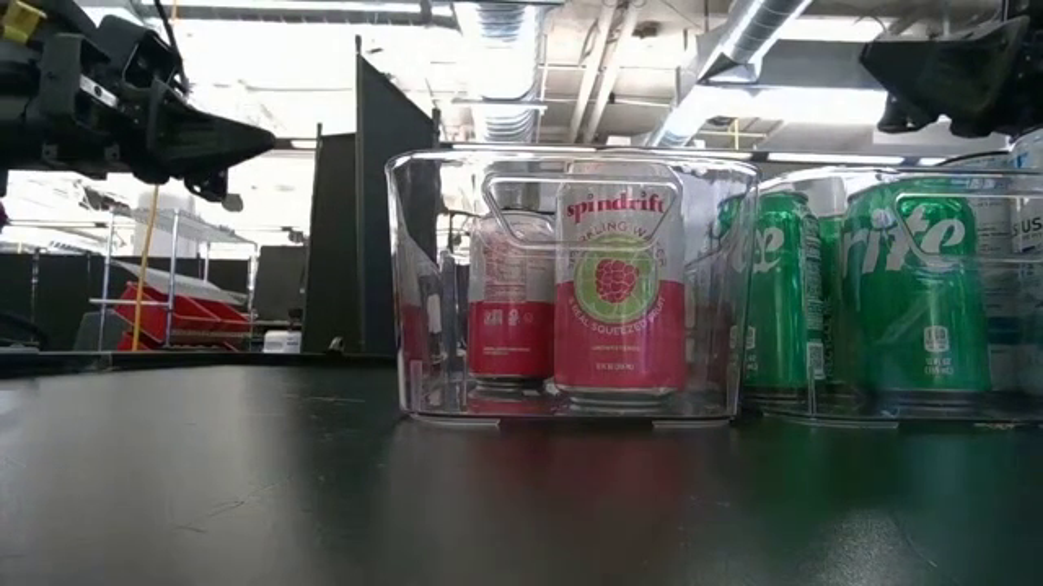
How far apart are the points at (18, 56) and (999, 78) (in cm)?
65.4
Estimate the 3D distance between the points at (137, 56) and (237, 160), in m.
0.099
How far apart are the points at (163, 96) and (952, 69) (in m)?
0.530
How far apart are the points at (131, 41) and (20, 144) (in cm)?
10.5
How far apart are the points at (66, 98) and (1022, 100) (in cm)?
56.9
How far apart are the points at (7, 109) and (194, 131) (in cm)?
12.2
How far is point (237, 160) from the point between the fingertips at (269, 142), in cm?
2.8
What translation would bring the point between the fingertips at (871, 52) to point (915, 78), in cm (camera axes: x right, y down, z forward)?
2.2, 2.2, -1.0
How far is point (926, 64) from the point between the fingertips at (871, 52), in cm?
3.3
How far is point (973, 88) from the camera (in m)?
0.339
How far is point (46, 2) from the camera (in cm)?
39.1
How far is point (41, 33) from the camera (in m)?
0.388
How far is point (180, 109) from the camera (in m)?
0.383
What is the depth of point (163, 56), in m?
0.411
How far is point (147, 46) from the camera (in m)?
0.393
